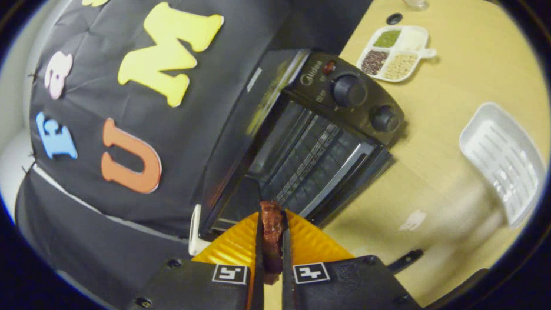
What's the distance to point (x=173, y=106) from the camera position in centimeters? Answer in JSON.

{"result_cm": 53.7}

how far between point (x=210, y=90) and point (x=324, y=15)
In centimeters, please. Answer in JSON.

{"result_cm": 49.7}

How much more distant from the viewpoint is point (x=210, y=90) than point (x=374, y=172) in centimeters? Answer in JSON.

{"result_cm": 28.5}

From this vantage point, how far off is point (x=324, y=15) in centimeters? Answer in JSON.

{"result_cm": 45.5}

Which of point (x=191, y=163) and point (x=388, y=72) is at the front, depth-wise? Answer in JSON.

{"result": "point (x=388, y=72)"}

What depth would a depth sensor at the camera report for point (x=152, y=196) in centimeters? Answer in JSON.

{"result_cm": 66.3}

